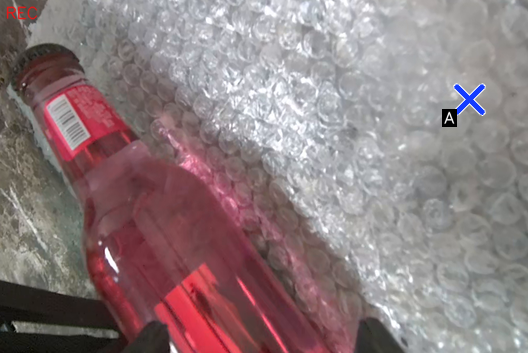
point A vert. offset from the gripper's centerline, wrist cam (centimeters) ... up 4.9
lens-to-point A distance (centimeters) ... 10.9
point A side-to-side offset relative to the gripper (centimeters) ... right 6.3
